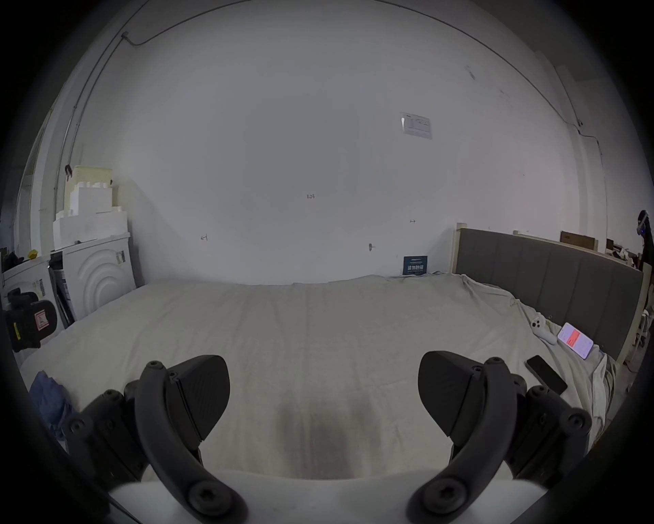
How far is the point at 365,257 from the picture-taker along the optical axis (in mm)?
1094

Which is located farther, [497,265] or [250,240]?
[250,240]

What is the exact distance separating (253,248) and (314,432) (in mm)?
941

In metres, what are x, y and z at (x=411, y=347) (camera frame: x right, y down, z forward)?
(0.224, 0.226, 0.454)

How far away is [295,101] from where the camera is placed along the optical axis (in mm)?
854

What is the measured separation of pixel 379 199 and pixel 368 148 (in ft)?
0.99

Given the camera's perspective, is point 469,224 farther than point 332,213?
Yes

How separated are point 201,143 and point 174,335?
1043 millimetres

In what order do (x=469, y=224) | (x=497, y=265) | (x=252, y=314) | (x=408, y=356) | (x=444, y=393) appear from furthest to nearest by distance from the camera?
(x=469, y=224) → (x=497, y=265) → (x=252, y=314) → (x=408, y=356) → (x=444, y=393)

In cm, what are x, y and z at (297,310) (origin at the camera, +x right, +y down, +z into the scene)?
(-11.1, 17.7, 69.5)

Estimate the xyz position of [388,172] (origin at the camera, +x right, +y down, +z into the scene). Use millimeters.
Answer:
(349, -514, 1001)

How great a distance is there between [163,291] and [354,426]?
1.06 metres

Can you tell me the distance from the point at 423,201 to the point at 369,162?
1.321ft

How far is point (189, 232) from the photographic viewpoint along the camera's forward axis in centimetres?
96.1

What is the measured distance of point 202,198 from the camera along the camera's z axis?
0.93 m

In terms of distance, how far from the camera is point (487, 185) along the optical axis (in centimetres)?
106.5

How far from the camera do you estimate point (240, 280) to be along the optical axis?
105.0 cm

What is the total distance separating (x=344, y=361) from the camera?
42.4 centimetres

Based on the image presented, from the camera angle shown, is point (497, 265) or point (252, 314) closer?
point (252, 314)

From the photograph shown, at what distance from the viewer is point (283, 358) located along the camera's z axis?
432 millimetres

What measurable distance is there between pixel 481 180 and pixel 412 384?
1481 millimetres

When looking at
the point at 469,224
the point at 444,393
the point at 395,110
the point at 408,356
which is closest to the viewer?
the point at 444,393

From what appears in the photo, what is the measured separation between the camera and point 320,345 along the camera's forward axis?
19.39 inches
